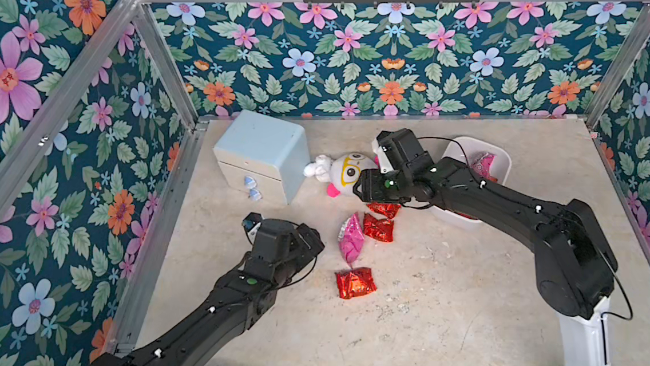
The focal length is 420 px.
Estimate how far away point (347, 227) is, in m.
0.96
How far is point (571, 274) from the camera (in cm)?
51.8
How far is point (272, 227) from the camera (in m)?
0.69
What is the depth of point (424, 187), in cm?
69.0
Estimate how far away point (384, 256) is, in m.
0.96
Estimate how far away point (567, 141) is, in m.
1.19
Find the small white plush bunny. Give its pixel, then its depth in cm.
(319, 167), 105.7 cm
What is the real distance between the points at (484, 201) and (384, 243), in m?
0.40
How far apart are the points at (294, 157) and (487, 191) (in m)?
0.48
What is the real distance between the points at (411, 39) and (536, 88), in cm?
39.8
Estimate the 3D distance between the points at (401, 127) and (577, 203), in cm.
70.0
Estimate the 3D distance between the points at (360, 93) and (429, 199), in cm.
57.9
